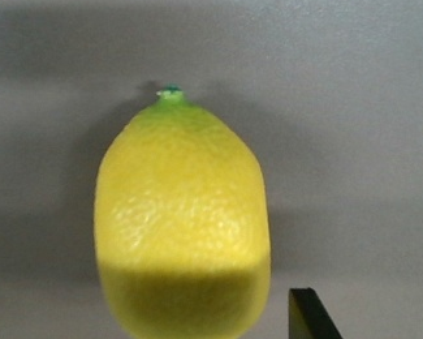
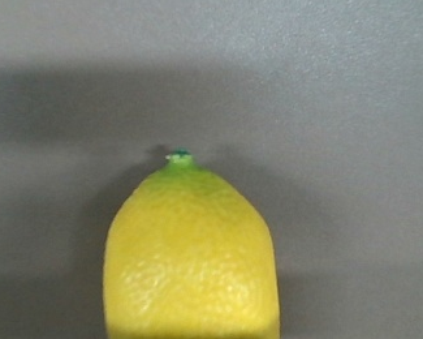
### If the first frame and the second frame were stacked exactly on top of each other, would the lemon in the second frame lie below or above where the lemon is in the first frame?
below

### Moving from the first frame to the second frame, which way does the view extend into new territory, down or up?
up

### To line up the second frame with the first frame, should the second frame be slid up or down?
up

